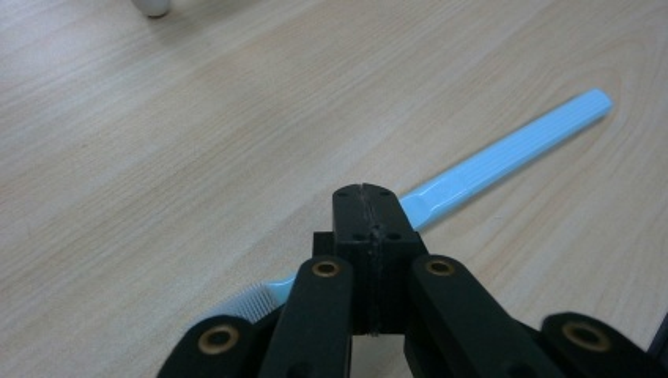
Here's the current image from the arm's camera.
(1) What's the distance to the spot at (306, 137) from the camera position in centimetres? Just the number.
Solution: 13.3
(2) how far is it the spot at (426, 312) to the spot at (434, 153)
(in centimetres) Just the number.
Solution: 8.2
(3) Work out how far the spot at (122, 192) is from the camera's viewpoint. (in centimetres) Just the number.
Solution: 11.9
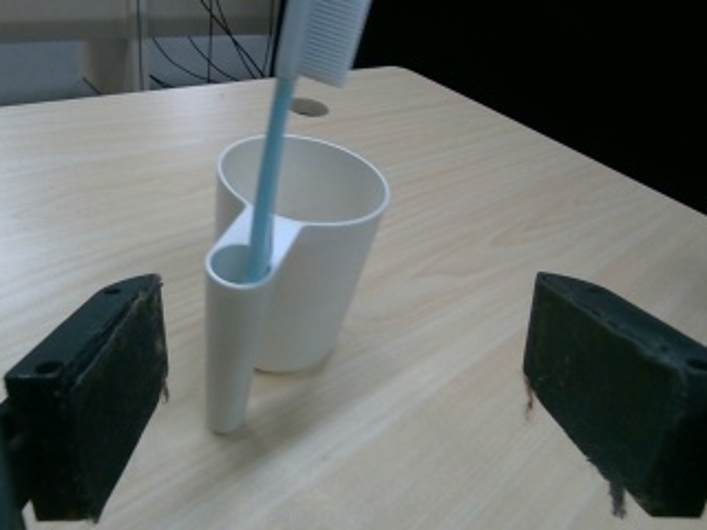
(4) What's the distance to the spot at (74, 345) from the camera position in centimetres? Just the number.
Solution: 6.6
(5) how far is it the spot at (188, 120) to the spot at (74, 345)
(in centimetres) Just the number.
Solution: 41.2
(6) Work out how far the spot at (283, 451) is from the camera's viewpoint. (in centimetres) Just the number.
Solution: 20.8
